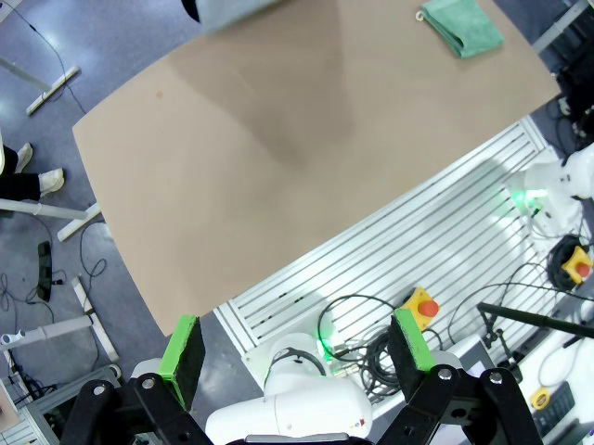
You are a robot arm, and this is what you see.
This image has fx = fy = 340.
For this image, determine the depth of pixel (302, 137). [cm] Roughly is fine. 69
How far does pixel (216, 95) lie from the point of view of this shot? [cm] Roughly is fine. 71
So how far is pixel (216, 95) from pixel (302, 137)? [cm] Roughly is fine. 22
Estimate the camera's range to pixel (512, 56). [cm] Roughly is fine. 68
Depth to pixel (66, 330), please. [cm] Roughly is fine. 131
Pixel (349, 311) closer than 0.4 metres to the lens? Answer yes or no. No.
